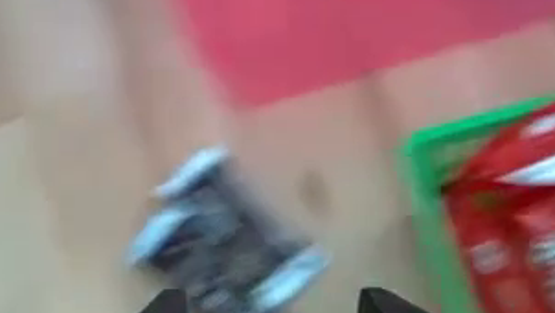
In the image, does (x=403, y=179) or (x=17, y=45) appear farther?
(x=17, y=45)

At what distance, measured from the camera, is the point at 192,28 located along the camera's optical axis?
318mm

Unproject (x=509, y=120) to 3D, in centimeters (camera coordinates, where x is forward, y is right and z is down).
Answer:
(22.8, 8.4, -1.2)

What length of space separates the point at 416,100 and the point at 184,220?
12.3 centimetres

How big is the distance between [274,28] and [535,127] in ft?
0.461

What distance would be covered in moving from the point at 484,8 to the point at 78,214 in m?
0.220

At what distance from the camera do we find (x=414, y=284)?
26.0 centimetres

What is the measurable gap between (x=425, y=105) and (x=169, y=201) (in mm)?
129

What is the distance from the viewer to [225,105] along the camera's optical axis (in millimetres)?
300

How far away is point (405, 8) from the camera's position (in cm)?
31.3

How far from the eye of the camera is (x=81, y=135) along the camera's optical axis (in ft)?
0.980

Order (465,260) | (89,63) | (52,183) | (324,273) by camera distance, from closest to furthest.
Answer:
(465,260), (324,273), (52,183), (89,63)

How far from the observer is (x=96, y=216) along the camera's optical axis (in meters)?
0.281

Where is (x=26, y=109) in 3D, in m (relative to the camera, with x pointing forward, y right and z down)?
(0.306, -0.131, -0.024)

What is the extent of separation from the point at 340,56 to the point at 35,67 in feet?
0.524

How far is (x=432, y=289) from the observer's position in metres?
0.259

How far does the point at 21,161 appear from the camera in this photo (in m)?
0.295

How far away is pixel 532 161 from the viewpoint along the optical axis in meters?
0.222

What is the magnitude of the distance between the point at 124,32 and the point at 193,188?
0.334 feet

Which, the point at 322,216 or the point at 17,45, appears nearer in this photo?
the point at 322,216

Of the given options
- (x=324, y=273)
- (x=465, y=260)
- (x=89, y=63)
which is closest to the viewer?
(x=465, y=260)

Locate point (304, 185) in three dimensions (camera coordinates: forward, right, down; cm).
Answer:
(28.1, 1.2, 1.4)
